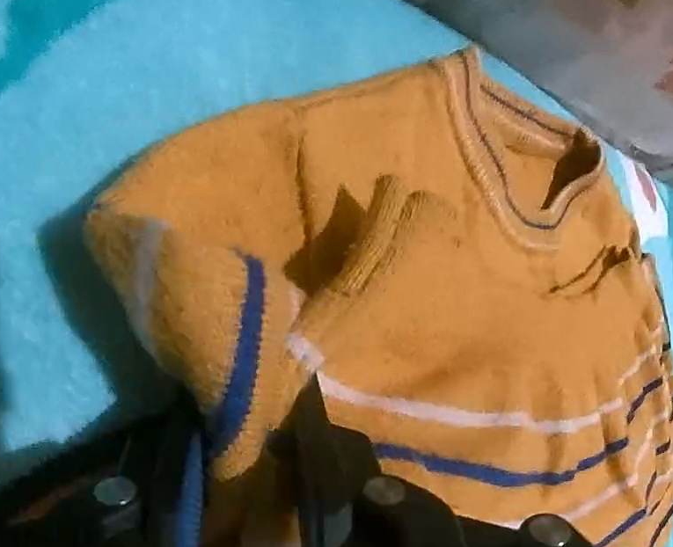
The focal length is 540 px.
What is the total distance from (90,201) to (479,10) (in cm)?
23.5

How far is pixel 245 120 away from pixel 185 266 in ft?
0.169

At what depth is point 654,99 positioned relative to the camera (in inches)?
12.39

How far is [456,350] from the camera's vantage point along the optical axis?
0.538ft

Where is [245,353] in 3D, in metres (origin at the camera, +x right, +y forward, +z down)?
(-0.018, 0.105, 0.016)

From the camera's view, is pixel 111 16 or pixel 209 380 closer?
pixel 209 380

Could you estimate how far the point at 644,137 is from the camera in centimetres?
39.0

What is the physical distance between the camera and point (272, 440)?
4.10 inches

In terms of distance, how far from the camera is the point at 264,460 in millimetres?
102

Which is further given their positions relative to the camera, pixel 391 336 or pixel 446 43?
pixel 446 43

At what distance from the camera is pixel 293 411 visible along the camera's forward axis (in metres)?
0.108

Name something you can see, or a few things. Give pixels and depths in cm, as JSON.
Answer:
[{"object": "orange striped sweater", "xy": [475, 324], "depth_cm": 17.9}]

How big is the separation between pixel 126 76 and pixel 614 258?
1.019 ft

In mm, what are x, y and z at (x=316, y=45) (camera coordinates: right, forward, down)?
(-5, 178, -80)

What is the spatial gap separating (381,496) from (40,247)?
88 mm

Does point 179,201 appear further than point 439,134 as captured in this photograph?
No

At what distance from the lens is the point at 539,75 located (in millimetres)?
306

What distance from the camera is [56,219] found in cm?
11.0
